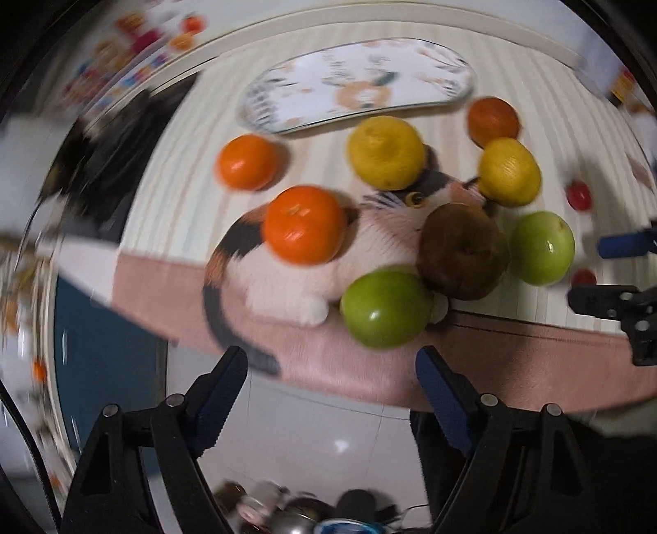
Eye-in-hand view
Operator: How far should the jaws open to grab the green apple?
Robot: I'd say 5.4 centimeters.
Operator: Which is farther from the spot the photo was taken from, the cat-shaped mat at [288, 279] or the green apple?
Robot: The cat-shaped mat sits farther back.
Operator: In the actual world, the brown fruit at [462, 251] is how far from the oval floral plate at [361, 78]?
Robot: That's roughly 24.2 centimeters.
